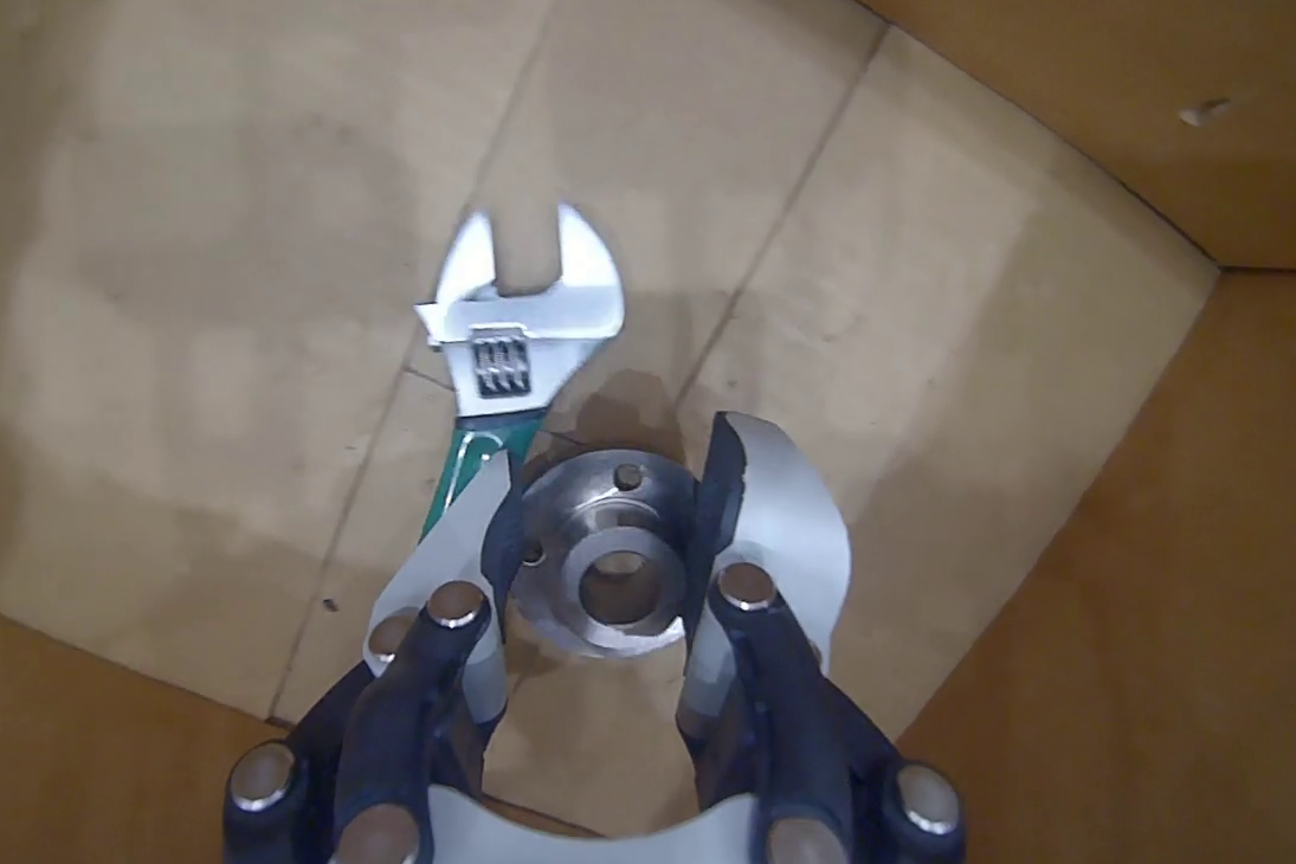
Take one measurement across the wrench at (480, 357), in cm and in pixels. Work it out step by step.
Real size ≈ 3.5 cm
Opposite edges: (416, 309), (545, 406)
Size in pixels = √((545 - 416)² + (406 - 309)²) = 161 px
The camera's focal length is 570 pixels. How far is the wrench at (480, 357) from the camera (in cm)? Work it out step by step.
Distance from the camera = focal length · real size / size in pixels = 570 · 3.5 / 161 = 12.4 cm
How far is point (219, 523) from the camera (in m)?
0.14
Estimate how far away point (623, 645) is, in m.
0.13
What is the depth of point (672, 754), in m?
0.17
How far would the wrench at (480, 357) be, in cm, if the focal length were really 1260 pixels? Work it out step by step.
Distance from the camera = focal length · real size / size in pixels = 1260 · 3.5 / 161 = 27.4 cm
